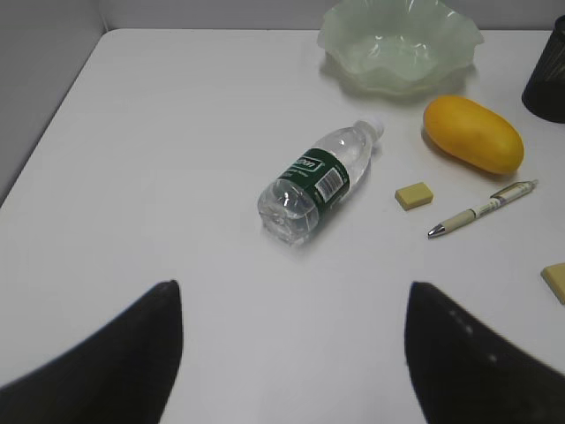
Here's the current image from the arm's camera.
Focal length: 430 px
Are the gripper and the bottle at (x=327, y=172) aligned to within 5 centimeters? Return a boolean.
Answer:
false
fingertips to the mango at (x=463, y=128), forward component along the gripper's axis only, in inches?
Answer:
approx. 14.0 inches
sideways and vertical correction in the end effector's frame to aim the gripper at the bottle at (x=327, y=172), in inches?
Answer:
1.5 inches to the right, then 2.1 inches down
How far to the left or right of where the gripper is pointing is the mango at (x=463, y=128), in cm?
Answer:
18.6 centimeters to the right
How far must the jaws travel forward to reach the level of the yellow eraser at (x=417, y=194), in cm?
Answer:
approx. 31.8 centimeters
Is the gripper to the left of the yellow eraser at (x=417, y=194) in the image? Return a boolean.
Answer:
true
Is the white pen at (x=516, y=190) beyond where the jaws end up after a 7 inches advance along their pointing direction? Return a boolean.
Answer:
true
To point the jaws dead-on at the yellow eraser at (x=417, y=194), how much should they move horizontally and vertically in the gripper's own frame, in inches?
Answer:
5.3 inches to the right, then 3.4 inches down
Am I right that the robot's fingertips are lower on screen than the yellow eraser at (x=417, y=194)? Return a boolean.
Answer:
true
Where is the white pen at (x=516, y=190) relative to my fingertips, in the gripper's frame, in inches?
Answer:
9.4 inches to the right, then 3.4 inches down, then 12.8 inches forward
